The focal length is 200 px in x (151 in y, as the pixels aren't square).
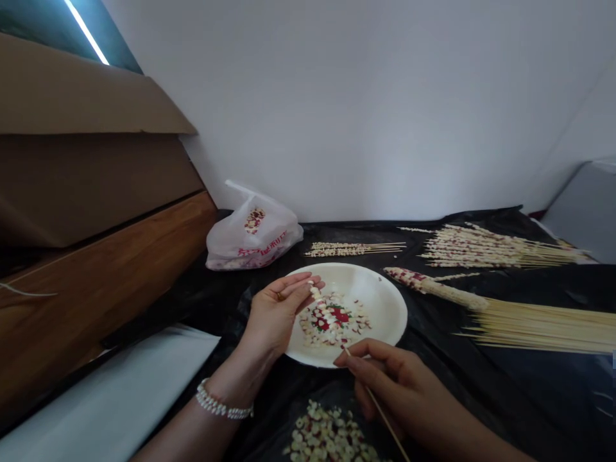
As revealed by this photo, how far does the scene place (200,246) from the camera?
576 mm

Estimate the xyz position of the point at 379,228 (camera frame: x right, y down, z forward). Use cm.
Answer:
(21.8, -0.8, 61.1)

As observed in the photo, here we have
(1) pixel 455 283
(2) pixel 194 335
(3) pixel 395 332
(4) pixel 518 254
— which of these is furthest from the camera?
(4) pixel 518 254

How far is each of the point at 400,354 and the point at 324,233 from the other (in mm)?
449

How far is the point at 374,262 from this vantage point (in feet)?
1.526

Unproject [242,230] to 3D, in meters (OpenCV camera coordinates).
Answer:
(-0.134, 0.000, 0.416)

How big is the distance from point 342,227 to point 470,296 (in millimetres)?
388

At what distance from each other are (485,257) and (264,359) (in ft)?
1.622

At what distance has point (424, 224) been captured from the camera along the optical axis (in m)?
0.606

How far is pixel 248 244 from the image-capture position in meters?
0.426

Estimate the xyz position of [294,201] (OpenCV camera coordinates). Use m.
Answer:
(-0.041, -0.120, 0.621)

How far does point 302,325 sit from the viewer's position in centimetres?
33.2

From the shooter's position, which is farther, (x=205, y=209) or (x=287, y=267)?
(x=205, y=209)

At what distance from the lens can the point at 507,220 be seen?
0.528 meters

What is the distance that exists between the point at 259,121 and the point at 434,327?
30.94 inches

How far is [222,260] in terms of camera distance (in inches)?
18.60

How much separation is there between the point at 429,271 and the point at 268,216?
0.377m

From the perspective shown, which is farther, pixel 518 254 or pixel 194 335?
pixel 518 254

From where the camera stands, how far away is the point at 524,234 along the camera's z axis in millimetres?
488

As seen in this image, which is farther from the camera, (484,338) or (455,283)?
(455,283)

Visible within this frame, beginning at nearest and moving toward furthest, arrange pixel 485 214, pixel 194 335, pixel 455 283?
pixel 194 335 < pixel 455 283 < pixel 485 214

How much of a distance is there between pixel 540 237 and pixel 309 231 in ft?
1.895

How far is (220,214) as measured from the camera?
67.9 cm
